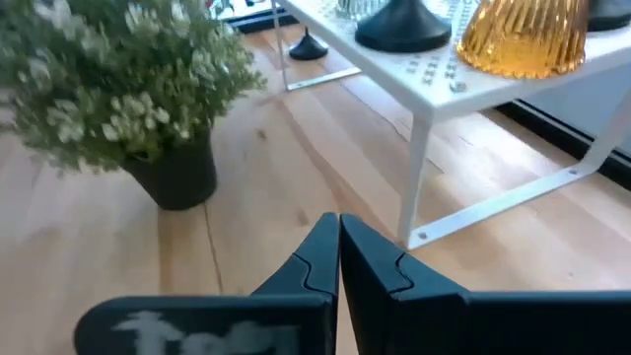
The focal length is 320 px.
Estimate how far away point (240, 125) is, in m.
0.419
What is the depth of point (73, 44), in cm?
17.6
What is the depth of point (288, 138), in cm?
39.0
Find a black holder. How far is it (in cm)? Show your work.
Pixel: (404, 30)
Opposite edges: (358, 26), (450, 26)
Span in pixels = 450 - 358 = 92 px
Real span ~ 6.2 cm
Distance from the camera = focal length * real span / span in pixels = 320 * 6.2 / 92 = 21.6 cm
